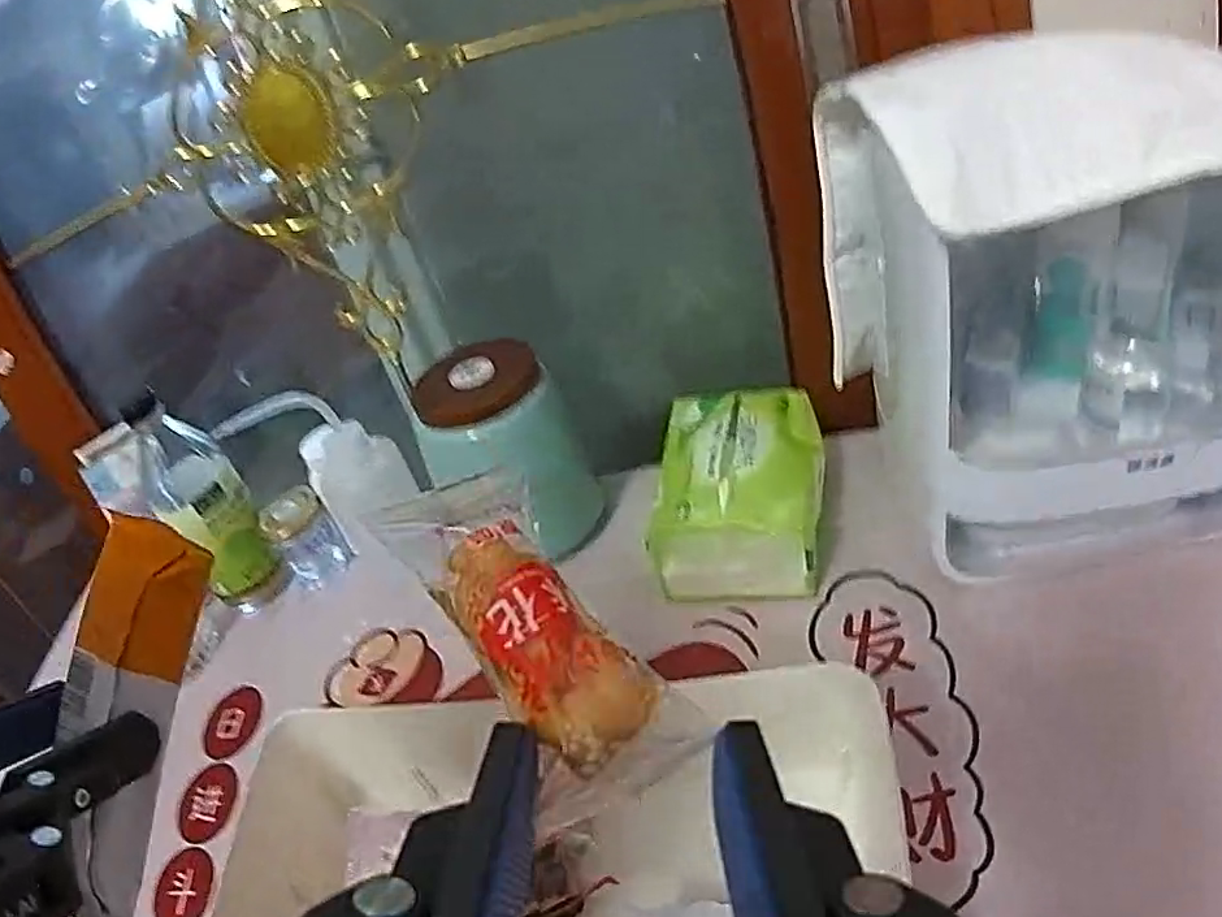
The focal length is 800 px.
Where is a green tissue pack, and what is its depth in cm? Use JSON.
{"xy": [739, 496], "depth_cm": 46.3}
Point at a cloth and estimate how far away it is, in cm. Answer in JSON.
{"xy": [1097, 120], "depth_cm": 26.5}
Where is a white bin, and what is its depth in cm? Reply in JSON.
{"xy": [362, 749], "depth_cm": 41.0}
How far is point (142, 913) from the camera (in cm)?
41.4
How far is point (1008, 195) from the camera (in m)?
0.273
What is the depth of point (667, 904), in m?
0.361
